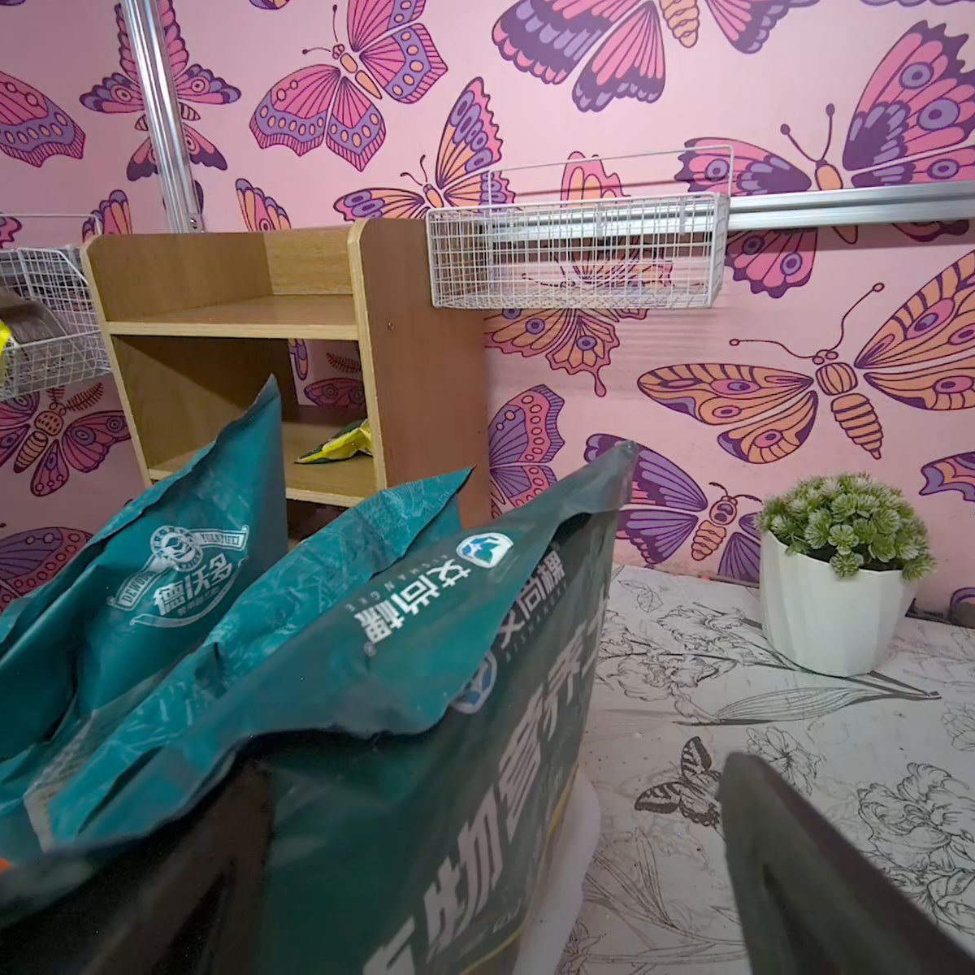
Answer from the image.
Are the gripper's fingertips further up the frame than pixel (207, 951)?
yes
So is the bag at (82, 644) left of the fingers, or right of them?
left
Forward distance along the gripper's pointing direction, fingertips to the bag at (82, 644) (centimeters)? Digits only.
12.9
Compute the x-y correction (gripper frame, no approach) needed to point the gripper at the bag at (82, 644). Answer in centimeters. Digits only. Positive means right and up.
[-19.1, -8.8]
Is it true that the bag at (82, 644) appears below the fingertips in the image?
no
